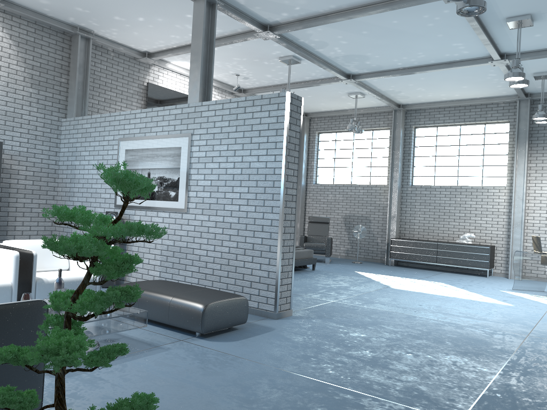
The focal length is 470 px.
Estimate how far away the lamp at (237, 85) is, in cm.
1002.0
